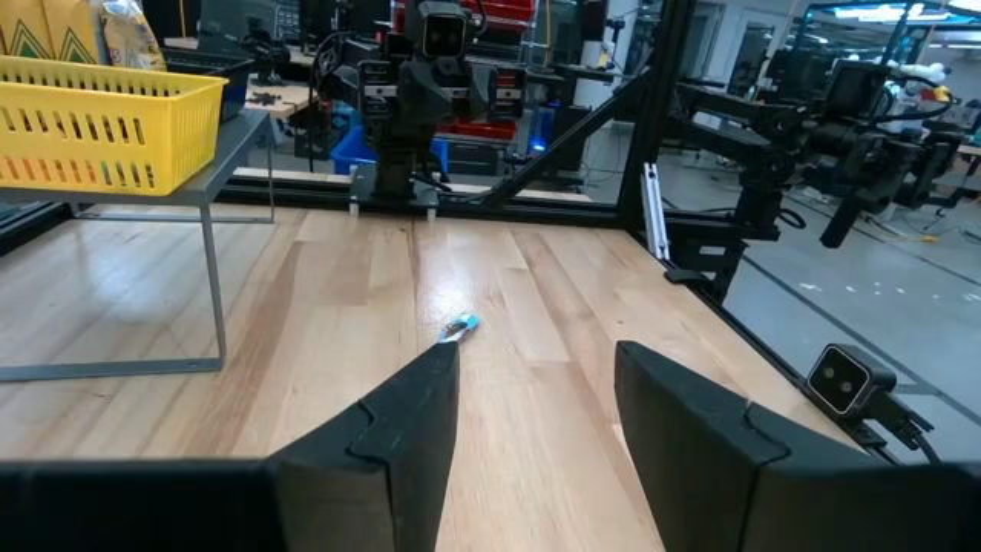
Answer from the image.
Please report the distance between the fingertips and the yellow basket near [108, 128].
Approximately 27.7cm
